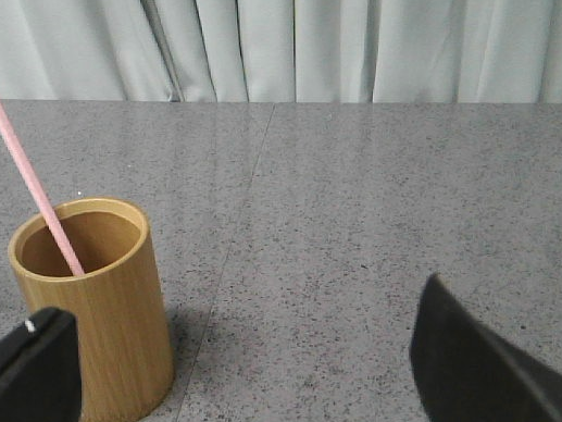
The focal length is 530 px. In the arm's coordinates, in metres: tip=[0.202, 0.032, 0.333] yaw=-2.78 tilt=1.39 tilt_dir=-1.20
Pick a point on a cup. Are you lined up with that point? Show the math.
Cup: at (115, 300)
Where the gripper would land, going straight down: below the picture
Gap right in the picture ~ -0.082 m
Gap up in the picture ~ 0.147 m
Picture right, in the arm's axes = (cos(yaw), sin(yaw)) = (cos(-2.78), sin(-2.78)) = (-0.935, -0.354)
Picture up, in the arm's axes = (-sin(yaw), cos(yaw)) = (0.354, -0.935)
Move = gap right * picture right + gap up * picture up = -0.082 * (-0.935, -0.354) + 0.147 * (0.354, -0.935) = (0.129, -0.108) m
Goal = tip + move = (0.202, 0.032) + (0.129, -0.108) = (0.331, -0.076) m
Distance to move = sqrt(0.129**2 + (-0.108)**2) = 0.168 m
Lined up (within 0.02 m)? 0.168 >= 0.02, so no
